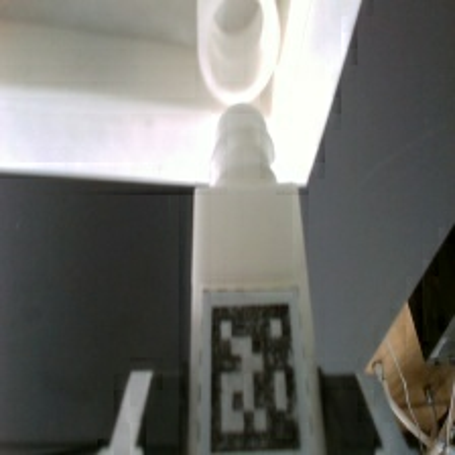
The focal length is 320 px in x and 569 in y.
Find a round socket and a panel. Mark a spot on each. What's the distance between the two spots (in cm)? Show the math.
Round socket: at (238, 41), depth ≈ 14.0 cm
Panel: at (102, 102), depth ≈ 13.8 cm
Offset across the image ≈ 6.0 cm
Depth offset = 14.0 - 13.8 = 0.2 cm
Straight-line distance = √(offset across the image² + depth offset²) = √(6.0² + 0.2²) = 6.0 cm
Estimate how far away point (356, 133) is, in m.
0.20
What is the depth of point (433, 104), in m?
0.20
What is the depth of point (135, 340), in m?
0.28
